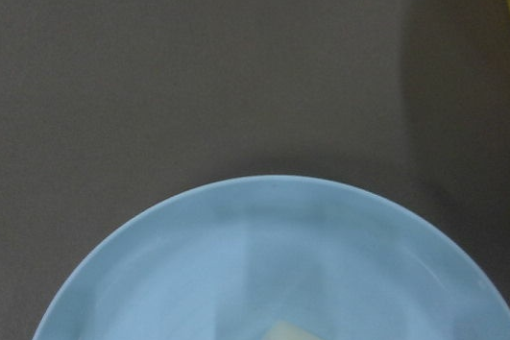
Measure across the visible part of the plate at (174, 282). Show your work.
Real size ≈ 15.3 cm
Opposite edges: (59, 291), (497, 291)
Size in the image = 497 − 59 = 438 px
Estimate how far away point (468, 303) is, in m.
0.159
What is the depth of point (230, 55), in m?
0.183
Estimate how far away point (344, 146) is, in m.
0.180
